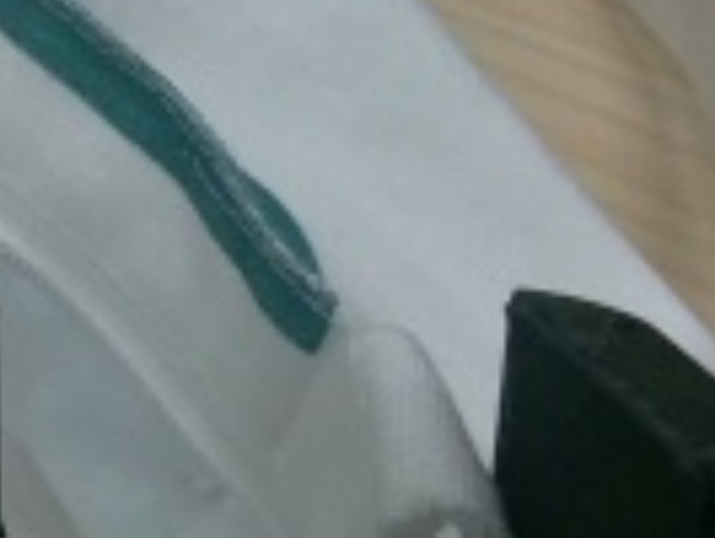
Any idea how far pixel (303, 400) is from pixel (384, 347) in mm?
18
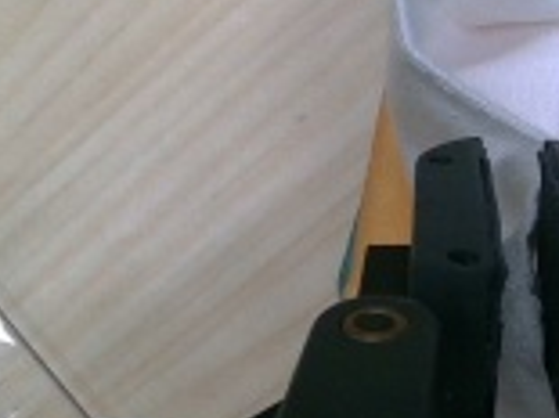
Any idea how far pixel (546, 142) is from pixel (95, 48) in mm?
119
